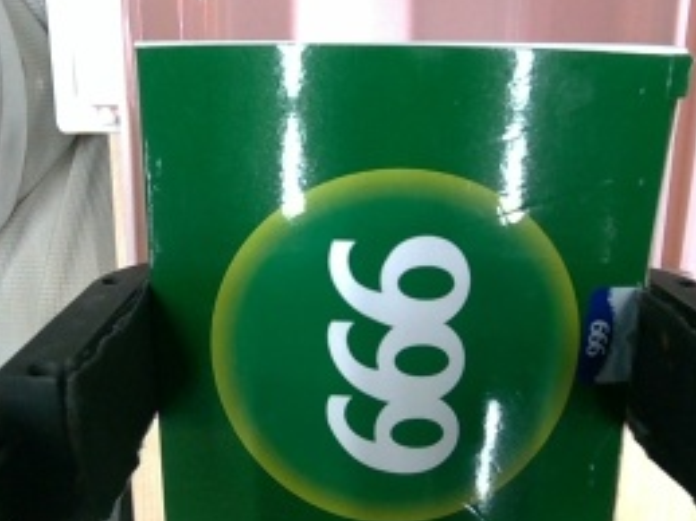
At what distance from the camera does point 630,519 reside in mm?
341

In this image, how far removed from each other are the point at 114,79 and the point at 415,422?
0.146 metres

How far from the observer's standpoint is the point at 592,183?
0.265 ft

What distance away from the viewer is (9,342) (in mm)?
376

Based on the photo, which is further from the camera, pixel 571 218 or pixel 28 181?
pixel 28 181

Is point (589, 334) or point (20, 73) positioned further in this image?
point (20, 73)

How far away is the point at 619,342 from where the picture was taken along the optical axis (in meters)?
0.087

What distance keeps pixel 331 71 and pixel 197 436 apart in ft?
0.192

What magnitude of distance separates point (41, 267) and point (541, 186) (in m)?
0.369

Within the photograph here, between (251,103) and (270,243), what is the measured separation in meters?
0.019

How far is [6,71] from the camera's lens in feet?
1.068

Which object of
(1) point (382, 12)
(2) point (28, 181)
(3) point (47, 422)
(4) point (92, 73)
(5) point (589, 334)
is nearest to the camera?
(3) point (47, 422)

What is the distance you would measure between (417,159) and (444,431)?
40 mm

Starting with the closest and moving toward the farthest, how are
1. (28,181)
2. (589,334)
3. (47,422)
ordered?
(47,422) → (589,334) → (28,181)

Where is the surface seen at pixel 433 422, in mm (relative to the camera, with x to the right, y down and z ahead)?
(13, 24, 86)

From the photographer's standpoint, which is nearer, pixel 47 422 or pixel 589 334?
pixel 47 422

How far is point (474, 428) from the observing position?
0.087 meters

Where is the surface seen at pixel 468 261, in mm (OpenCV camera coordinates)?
(17, 0, 81)

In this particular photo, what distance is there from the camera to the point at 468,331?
0.273 ft

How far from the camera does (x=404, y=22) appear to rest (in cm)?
27.5

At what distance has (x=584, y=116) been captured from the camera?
78 mm

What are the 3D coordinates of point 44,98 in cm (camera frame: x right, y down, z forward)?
(-18.9, -10.1, 35.7)

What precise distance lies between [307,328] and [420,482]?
0.096 ft
